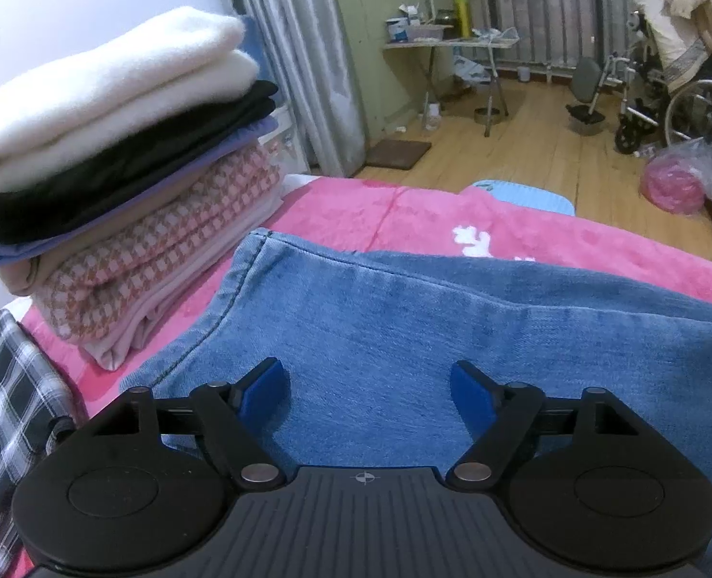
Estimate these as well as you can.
Prompt: What's the straight distance from the surface at [174, 311] over to the surface at [478, 346]? Tell me briefly.
Response: About 21cm.

Prompt: Along the viewing direction, how far away is the surface at [478, 346]? Tell me briefly.
Response: About 14cm from the camera.

Prompt: For this image, determine the depth of the surface at [480, 367]. Tell me briefly.
Response: About 14cm.

Prompt: The surface at [174, 311] or the surface at [334, 255], farther from camera? Answer in a sentence.
Response: The surface at [174, 311], it's more distant.

Prompt: Verify: the surface at [141, 328] has smaller depth from the camera than the surface at [72, 428]. Reply YES or NO.
Response: NO

Prompt: From this vantage point, how far off is the surface at [587, 64]? Tell me briefly.
Response: 110cm, roughly.

Prompt: Quick check: how far is the surface at [587, 64] from the surface at [480, 367]? Answer in a sentence.
Response: It comes to 169cm.

